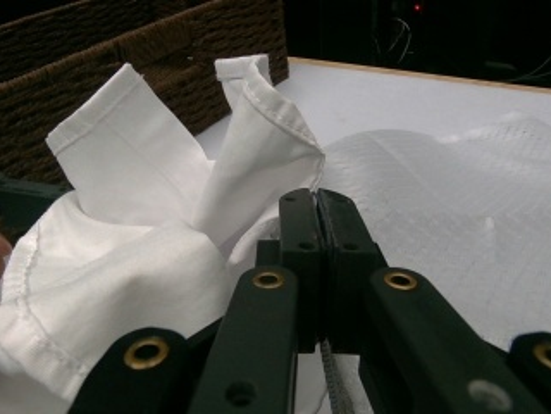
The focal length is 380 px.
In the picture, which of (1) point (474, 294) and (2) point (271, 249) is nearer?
(2) point (271, 249)

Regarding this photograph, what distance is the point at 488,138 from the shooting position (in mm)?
319

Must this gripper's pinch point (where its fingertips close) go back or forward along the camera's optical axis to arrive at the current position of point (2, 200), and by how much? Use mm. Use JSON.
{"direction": "forward", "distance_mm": 59}

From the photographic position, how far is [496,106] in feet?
1.188

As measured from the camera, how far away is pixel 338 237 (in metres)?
0.083

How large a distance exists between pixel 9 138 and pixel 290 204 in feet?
0.866

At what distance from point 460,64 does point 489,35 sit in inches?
6.91

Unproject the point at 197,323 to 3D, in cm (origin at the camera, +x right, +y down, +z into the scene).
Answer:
(-2.5, 3.8, 12.1)

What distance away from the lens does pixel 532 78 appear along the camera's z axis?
4.950ft

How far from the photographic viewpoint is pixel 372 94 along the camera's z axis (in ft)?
1.396

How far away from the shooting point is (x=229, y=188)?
0.135m

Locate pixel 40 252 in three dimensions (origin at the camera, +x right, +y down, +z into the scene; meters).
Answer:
(-0.090, 0.018, 0.144)

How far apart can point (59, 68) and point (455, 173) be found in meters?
0.314

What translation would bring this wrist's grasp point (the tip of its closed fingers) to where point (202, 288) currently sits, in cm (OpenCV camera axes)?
(-3.4, 2.0, 1.0)

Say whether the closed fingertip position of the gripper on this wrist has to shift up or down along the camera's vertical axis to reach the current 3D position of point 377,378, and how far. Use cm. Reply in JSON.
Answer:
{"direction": "down", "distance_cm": 2.6}

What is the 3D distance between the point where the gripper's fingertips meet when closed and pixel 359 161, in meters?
0.219

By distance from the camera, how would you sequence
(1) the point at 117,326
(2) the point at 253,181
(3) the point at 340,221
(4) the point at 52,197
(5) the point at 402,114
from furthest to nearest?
(5) the point at 402,114 > (4) the point at 52,197 > (2) the point at 253,181 > (1) the point at 117,326 > (3) the point at 340,221

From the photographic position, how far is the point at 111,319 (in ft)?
0.361

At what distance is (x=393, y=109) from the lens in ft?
1.280

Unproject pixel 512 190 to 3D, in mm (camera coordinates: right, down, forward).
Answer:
(171, -12, 266)

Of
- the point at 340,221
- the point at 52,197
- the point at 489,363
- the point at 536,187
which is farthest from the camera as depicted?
the point at 536,187

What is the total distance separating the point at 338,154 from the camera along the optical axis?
33.2cm

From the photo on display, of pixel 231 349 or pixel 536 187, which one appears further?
pixel 536 187

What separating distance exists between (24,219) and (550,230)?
0.975 ft

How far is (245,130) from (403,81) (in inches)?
14.61

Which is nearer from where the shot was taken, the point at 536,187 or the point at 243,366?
the point at 243,366

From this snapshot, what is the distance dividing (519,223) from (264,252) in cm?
22.2
